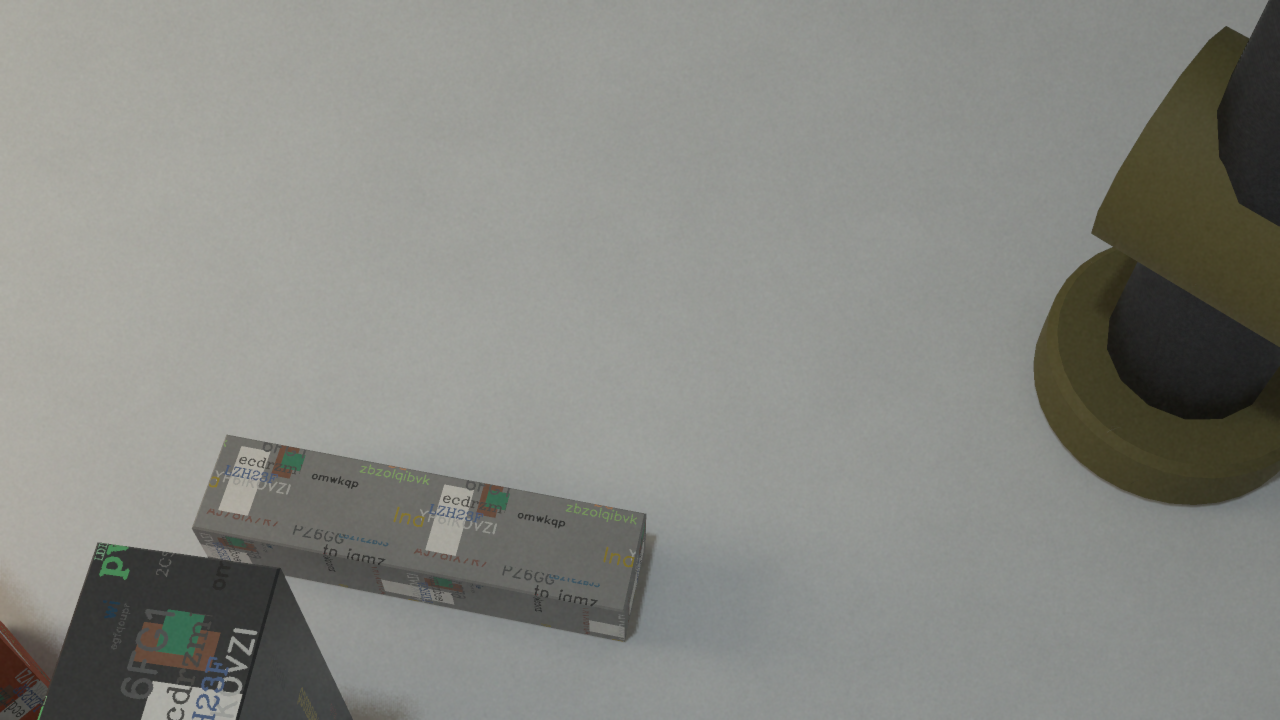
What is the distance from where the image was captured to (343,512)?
678 mm

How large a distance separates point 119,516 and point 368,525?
0.404 ft

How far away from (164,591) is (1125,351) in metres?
0.420

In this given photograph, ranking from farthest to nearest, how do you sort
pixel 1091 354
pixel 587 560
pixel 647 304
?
1. pixel 647 304
2. pixel 1091 354
3. pixel 587 560

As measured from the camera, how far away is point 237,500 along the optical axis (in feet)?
2.232

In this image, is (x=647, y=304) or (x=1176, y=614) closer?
(x=1176, y=614)

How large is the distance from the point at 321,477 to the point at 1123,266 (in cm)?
37.2

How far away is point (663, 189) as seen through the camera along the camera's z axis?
805mm

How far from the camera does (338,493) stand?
0.682 m

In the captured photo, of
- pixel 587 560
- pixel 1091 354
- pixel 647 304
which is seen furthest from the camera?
pixel 647 304

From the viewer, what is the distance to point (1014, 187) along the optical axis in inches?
31.80

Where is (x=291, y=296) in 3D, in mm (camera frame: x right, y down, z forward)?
(-166, -30, 773)

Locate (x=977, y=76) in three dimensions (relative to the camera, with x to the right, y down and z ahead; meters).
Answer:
(0.175, -0.147, 0.843)

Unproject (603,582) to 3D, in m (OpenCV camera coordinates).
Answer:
(-0.015, 0.091, 0.663)

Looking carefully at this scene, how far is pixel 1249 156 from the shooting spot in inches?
22.47

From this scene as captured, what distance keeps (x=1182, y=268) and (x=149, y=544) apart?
0.445 metres

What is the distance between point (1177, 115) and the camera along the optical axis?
593 millimetres

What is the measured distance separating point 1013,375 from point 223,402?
36.4 cm

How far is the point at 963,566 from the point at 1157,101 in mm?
286

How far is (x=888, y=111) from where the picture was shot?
2.726 ft

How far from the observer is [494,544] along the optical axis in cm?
67.1

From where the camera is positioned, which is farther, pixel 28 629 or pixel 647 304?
pixel 647 304
